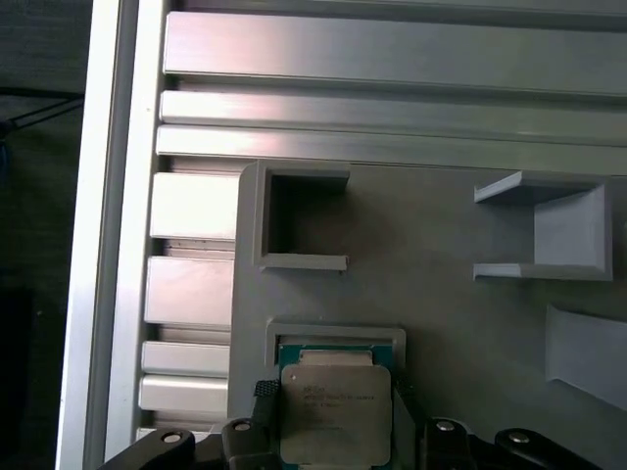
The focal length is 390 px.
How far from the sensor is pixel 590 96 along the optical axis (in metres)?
0.18

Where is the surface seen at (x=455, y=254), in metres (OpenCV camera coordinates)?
(0.065, 0.007, 0.175)

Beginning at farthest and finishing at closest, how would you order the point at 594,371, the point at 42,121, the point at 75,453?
the point at 42,121 > the point at 75,453 > the point at 594,371

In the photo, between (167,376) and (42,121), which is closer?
(167,376)

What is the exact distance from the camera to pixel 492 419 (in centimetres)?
17.0

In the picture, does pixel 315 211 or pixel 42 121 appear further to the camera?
pixel 42 121

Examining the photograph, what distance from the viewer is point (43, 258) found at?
1.05m

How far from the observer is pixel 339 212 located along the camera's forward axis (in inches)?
6.92

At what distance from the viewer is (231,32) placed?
0.19m

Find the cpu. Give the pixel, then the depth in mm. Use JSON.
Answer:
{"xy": [333, 412], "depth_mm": 143}

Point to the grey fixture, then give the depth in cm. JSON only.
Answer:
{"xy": [441, 246], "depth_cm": 17.5}

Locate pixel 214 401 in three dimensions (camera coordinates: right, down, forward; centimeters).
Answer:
(-4.5, 7.5, 17.9)

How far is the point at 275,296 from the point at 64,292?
1.09m

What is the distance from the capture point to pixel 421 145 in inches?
7.26

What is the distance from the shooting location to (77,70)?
3.560 feet

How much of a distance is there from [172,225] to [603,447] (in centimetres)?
21.9

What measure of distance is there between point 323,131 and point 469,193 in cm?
7.4

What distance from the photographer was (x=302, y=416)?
143mm

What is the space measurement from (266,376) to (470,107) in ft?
0.52
